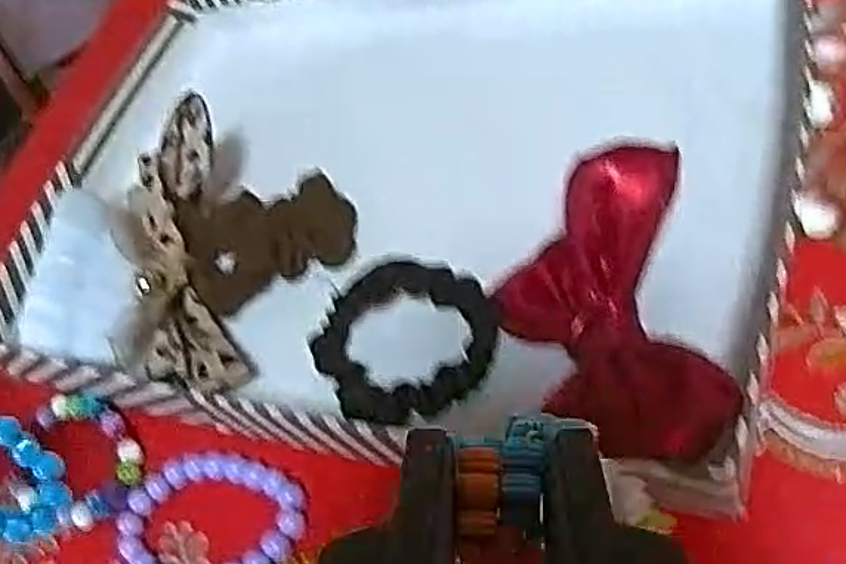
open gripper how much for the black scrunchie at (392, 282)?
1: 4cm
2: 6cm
2
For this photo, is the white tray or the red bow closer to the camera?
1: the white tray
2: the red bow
2
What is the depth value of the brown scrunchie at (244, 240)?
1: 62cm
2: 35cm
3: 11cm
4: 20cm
2
